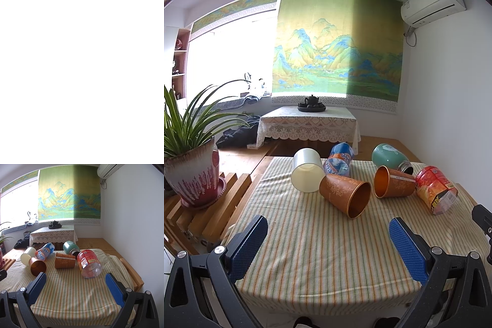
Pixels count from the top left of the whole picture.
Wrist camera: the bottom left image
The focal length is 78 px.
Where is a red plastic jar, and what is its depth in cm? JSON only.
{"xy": [88, 262], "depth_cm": 25.7}
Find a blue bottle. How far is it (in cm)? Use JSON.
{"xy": [45, 253], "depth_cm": 38.5}
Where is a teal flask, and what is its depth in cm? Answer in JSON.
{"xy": [70, 247], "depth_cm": 39.3}
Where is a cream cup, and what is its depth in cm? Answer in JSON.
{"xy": [28, 254], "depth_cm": 32.6}
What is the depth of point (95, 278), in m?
0.29
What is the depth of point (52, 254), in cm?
46.5
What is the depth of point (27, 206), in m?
1.91
